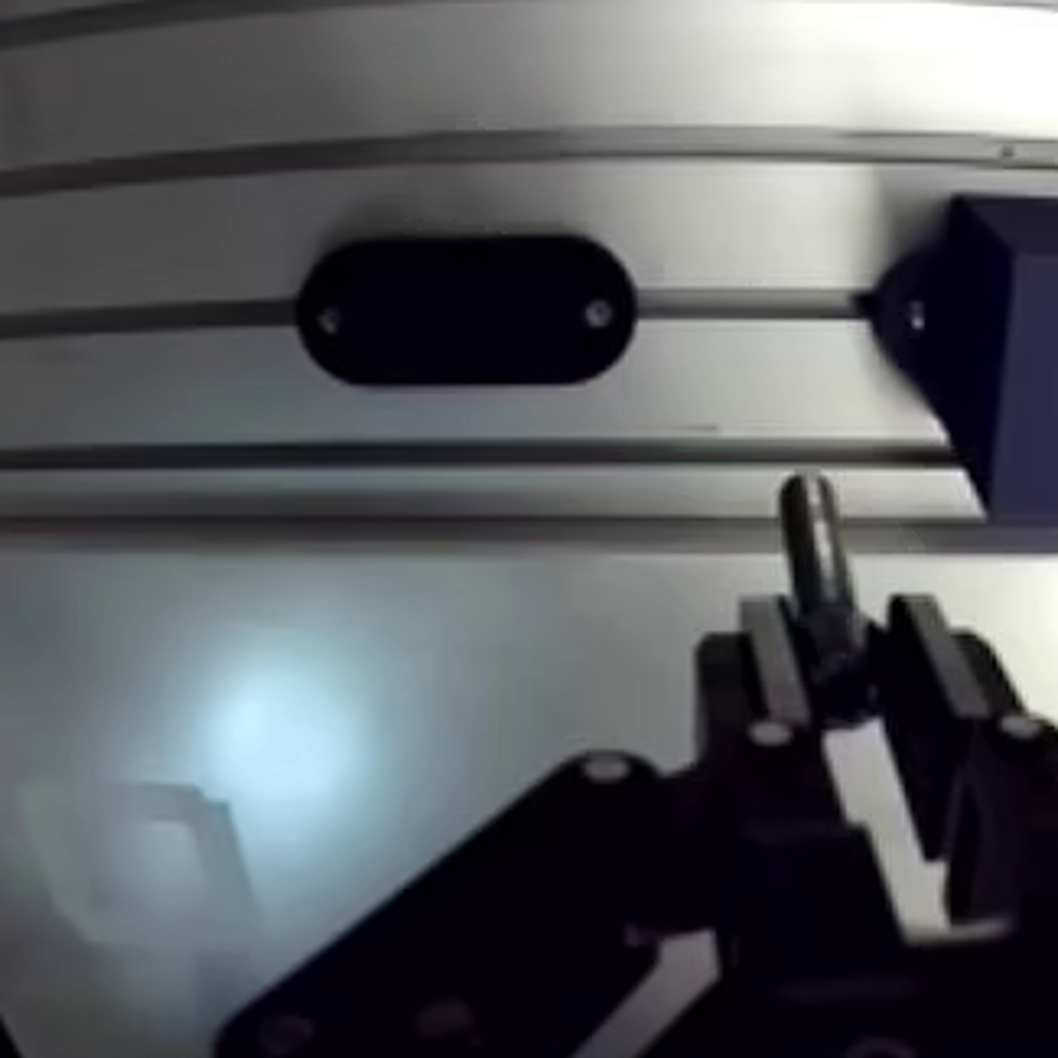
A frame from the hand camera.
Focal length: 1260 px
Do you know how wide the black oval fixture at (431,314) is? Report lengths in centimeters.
Best guess: 4.4 cm.
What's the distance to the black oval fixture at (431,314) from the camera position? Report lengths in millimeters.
363 mm, roughly.
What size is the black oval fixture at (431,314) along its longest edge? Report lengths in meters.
Around 0.103 m long.
